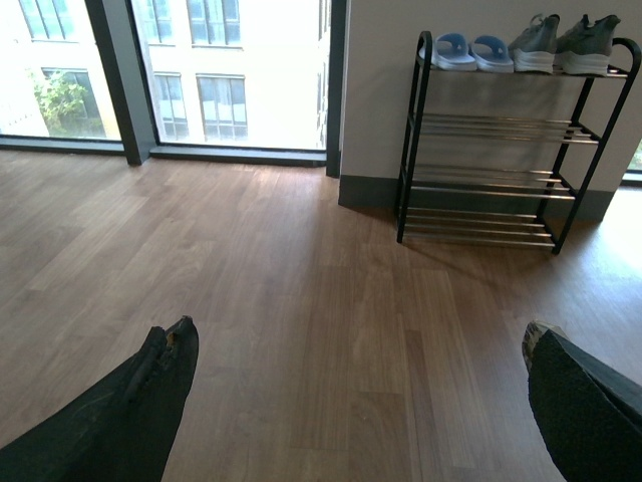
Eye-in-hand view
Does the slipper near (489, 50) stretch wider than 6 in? No
